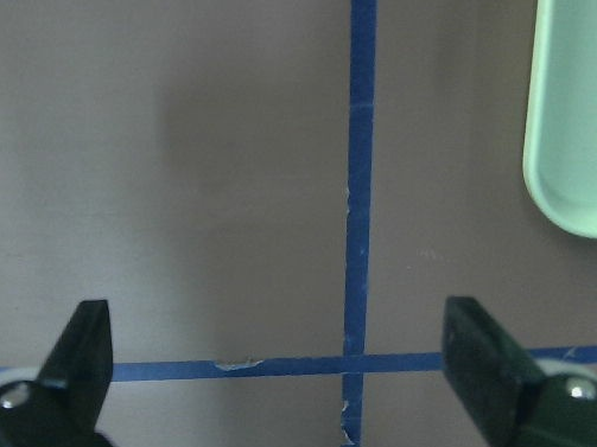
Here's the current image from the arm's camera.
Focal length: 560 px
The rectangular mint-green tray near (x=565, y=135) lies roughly 6 in from the fingertips.
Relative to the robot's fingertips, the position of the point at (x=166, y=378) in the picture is lower.
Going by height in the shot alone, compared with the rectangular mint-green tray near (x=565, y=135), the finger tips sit lower.
